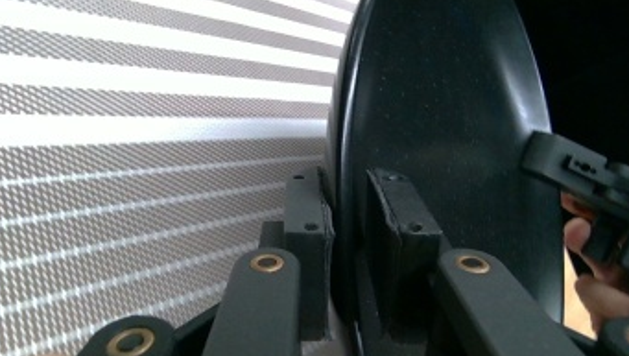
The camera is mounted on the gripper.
Q1. What's the range from the camera to the point at <498, 26>?
A1. about 21.9 cm

Q2. Camera distance of the point at <628, 268>?
A2. about 23.2 cm

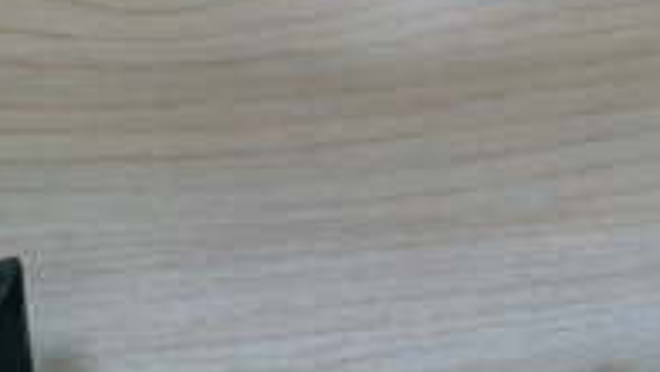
Q3. What's the range from the camera to the point at <89, 45>?
A3. about 13.2 cm

Q4. Camera distance of the point at <431, 72>?
A4. about 13.3 cm

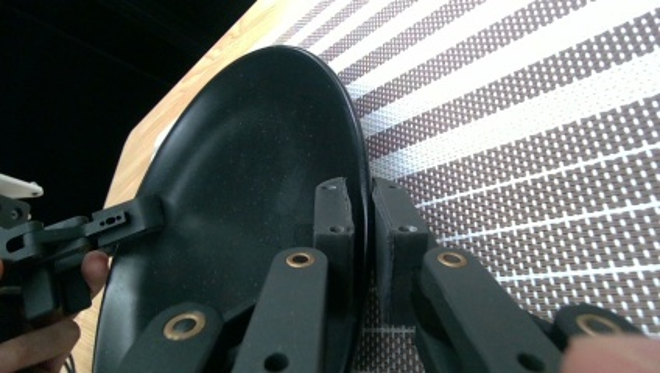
Q5. What's the range from the camera to the point at <607, 261>?
A5. about 7.5 cm

Q6. Camera distance of the point at <162, 296>?
A6. about 20.6 cm

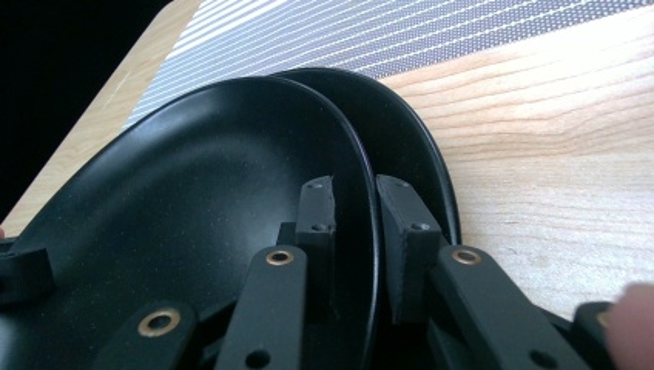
Q7. What's the range from the camera to the point at <178, 322>?
A7. about 5.4 cm

Q8. Camera distance of the point at <235, 187>?
A8. about 18.0 cm

